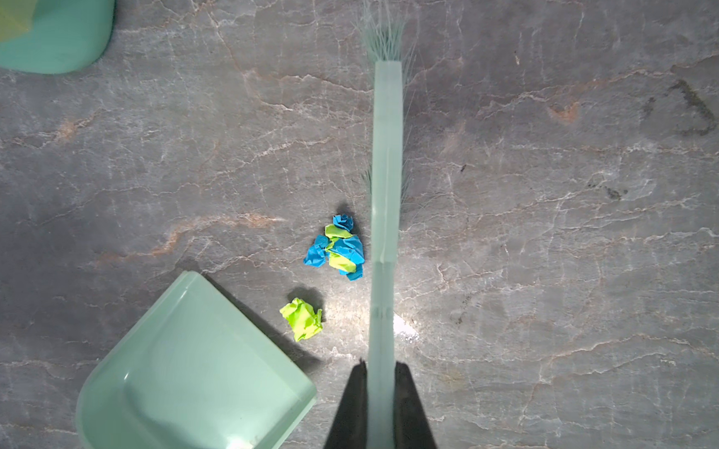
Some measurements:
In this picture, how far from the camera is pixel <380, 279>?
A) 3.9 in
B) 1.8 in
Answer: A
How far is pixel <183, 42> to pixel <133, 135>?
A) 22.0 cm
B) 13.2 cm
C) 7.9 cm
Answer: C
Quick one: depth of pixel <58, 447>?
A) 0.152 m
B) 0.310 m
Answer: B
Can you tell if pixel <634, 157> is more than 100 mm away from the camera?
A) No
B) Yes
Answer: B
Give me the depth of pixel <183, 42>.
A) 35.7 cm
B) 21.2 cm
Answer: B
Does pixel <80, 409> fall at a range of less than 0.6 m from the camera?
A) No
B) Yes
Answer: B
